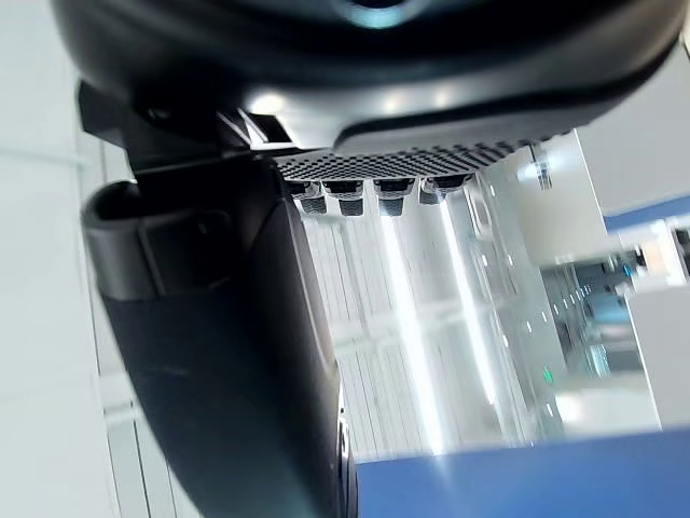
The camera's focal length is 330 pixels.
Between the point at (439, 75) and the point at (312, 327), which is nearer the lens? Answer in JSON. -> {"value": "point at (439, 75)"}
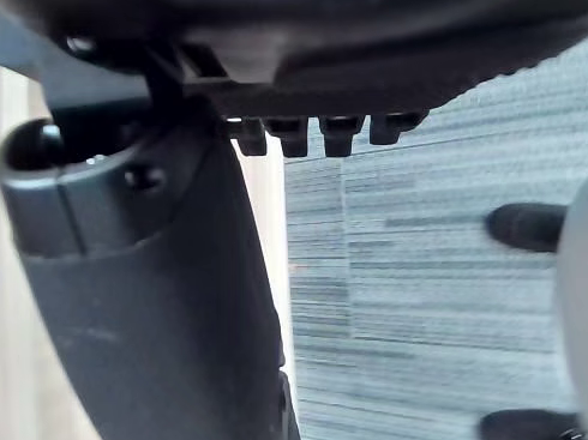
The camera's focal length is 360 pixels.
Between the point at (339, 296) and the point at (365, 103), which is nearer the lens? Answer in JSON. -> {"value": "point at (365, 103)"}
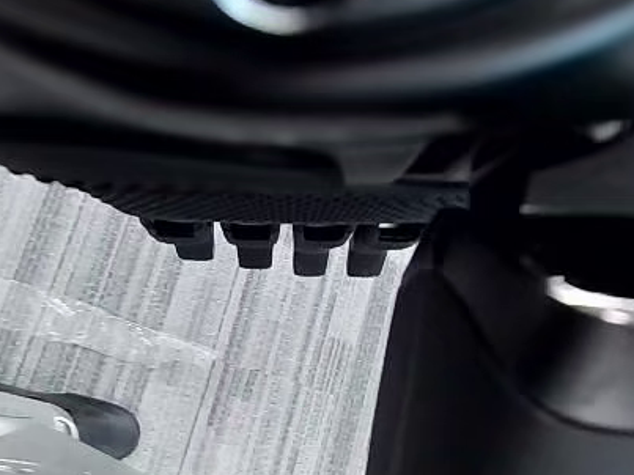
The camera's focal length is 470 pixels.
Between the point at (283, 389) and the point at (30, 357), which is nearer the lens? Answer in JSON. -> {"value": "point at (30, 357)"}
